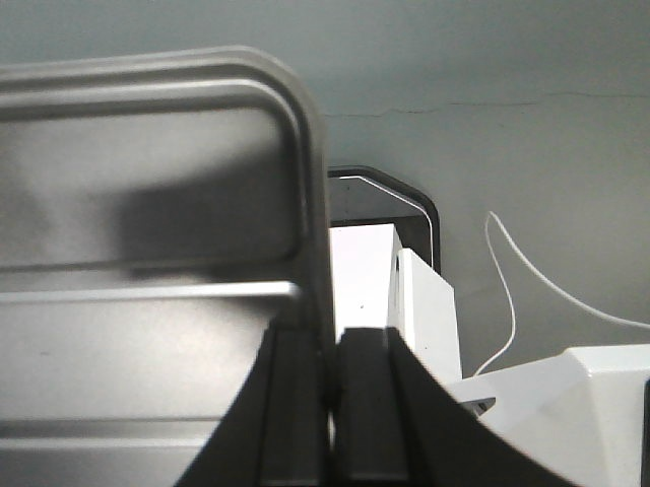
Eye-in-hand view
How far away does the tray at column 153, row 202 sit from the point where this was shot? Approximately 13.4 centimetres.
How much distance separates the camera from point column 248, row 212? Approximately 13.3 centimetres.
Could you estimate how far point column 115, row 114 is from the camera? Approximately 12.6 centimetres.
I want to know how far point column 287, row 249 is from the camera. Approximately 13.5 centimetres.
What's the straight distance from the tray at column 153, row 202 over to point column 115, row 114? Approximately 2.4 centimetres.
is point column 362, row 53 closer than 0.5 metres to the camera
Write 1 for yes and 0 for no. 0
